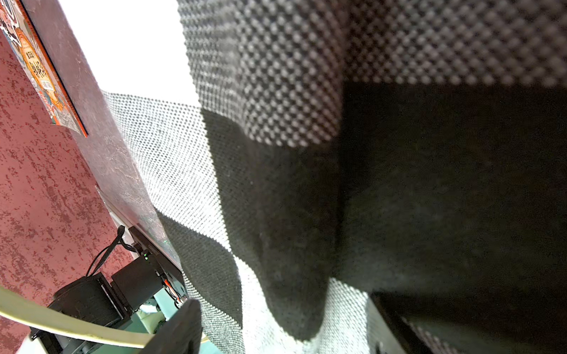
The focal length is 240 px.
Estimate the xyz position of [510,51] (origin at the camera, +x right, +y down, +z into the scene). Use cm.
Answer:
(4.1, -2.1, 4.4)

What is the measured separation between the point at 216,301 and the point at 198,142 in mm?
117

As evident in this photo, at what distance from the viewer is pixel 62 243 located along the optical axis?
0.549 metres

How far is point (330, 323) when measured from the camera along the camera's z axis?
0.112 metres

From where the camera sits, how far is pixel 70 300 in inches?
12.18

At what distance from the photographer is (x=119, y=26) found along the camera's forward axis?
9.5 cm

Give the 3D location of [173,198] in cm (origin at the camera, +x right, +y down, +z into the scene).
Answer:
(-6.3, 1.1, 13.4)

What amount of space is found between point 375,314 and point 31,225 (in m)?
0.707

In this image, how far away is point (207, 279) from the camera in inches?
6.22

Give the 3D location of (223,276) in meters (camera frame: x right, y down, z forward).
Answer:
(-0.035, 0.055, 0.140)

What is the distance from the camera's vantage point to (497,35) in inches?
1.74

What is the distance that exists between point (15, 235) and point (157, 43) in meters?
0.666

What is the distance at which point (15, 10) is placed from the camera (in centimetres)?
29.5

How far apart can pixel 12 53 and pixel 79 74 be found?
13.28 inches

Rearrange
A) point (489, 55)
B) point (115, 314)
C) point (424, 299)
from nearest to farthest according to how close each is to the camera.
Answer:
1. point (489, 55)
2. point (424, 299)
3. point (115, 314)

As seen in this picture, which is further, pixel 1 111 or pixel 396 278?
pixel 1 111

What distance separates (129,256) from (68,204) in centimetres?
22.2

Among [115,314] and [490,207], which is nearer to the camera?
[490,207]

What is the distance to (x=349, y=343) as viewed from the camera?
0.108m

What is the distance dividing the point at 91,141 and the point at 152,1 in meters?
0.381

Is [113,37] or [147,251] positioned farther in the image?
[147,251]

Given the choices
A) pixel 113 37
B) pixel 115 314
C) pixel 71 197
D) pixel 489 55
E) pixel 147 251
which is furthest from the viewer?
pixel 71 197

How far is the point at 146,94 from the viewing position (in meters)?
0.104
